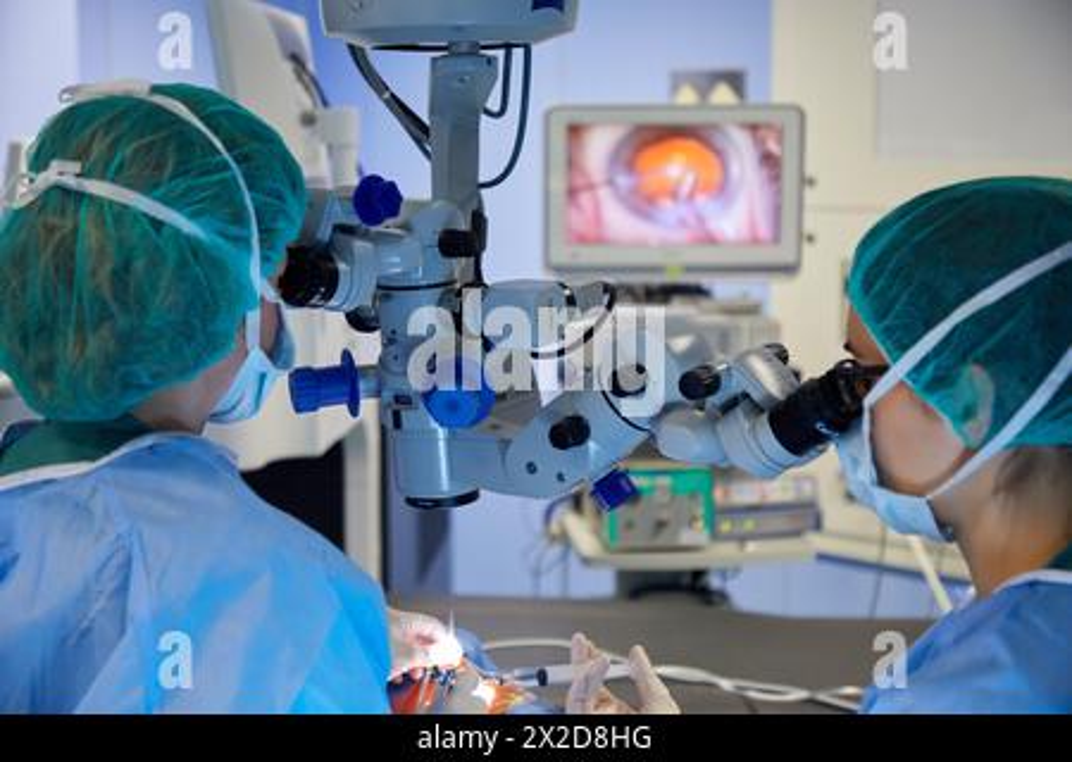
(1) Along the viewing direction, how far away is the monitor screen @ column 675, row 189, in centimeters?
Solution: It's 334.9 cm away.
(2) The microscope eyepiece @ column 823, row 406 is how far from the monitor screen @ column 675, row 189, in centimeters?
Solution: 164.4 cm or so.
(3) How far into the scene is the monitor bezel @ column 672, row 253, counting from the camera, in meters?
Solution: Estimated at 3.336 m.
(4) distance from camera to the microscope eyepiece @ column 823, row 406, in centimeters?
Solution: Maybe 174.6 cm.
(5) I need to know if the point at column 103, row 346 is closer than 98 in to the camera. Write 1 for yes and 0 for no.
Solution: 1
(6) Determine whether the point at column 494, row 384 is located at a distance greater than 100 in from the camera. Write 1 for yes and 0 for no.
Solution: 0
